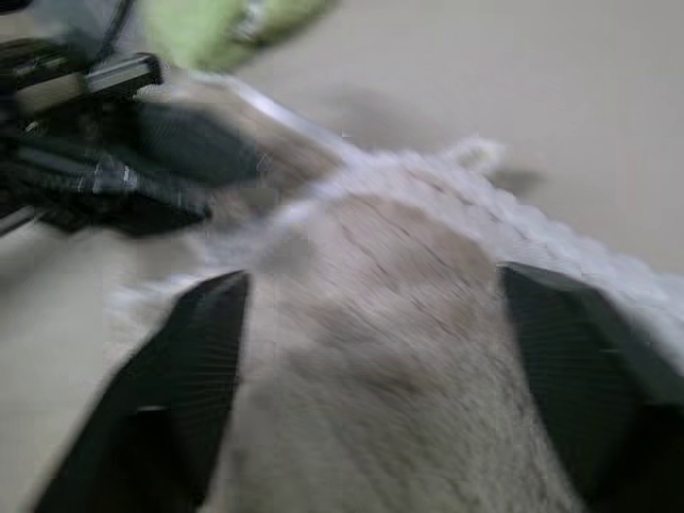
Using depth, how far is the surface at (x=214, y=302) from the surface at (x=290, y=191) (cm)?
around 10 cm
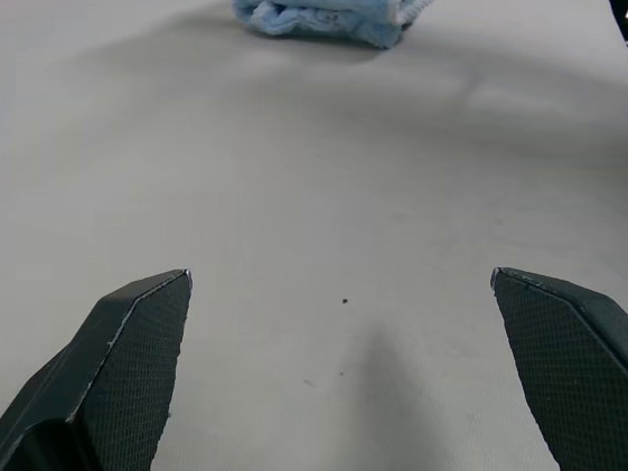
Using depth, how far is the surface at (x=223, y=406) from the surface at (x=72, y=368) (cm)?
around 6 cm
